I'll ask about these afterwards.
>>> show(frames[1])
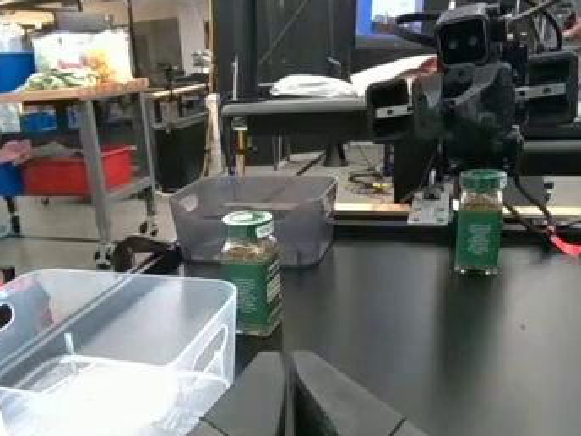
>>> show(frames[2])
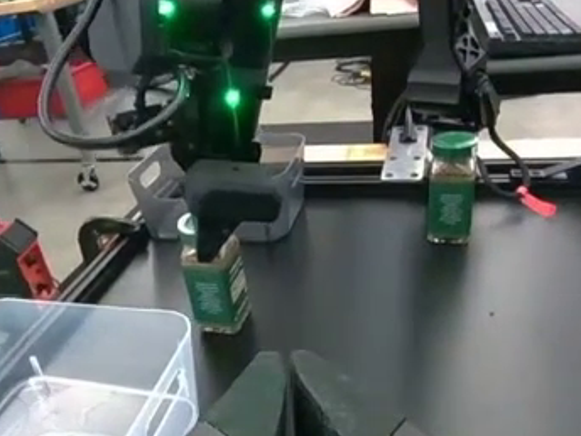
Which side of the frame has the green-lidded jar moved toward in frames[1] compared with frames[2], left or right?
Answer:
left
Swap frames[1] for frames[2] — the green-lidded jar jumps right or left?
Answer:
right
